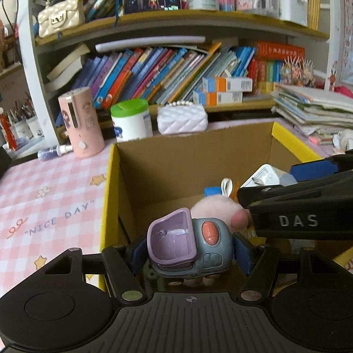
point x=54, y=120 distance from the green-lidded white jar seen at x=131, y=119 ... 11.1 inches.
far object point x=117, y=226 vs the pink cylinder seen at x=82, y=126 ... The pink cylinder seen at x=82, y=126.
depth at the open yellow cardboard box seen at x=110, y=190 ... 7.3 inches.
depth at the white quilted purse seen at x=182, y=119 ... 18.9 inches.
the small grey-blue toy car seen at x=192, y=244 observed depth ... 4.3 inches.
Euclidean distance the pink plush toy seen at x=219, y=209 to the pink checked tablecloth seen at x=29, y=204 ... 15.8 inches.
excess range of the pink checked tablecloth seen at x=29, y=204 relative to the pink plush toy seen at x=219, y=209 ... 6.1 inches.
